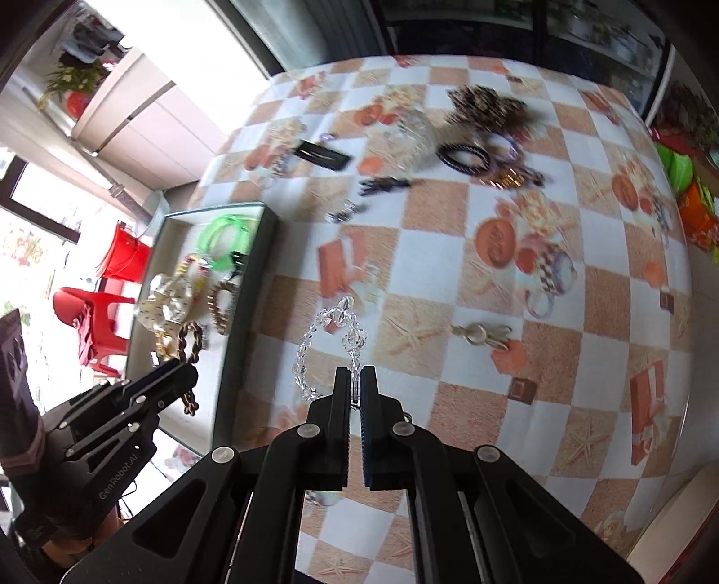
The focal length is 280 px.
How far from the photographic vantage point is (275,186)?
32.8 centimetres

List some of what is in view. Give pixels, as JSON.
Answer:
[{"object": "clear crystal bead bracelet", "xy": [330, 346]}]

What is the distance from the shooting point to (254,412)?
0.26m

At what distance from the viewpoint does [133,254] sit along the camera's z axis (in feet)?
3.81

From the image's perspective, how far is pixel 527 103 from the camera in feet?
0.80

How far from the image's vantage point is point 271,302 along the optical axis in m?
0.29

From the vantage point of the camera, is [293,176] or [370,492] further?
[293,176]

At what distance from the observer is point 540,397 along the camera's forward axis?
0.607 ft

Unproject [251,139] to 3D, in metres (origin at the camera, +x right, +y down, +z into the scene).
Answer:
(-0.167, -0.276, 0.375)

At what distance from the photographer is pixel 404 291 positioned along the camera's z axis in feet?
0.80

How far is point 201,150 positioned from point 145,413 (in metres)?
1.23

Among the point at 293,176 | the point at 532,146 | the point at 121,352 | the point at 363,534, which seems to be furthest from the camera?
the point at 121,352

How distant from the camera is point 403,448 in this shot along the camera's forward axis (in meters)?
0.07

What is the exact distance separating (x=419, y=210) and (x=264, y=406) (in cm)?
25.3

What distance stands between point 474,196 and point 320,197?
0.17 metres

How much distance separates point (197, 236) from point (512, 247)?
1.294 ft

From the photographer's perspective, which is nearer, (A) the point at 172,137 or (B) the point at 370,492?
(B) the point at 370,492

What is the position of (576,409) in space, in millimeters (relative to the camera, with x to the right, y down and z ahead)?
(195, 90, 169)
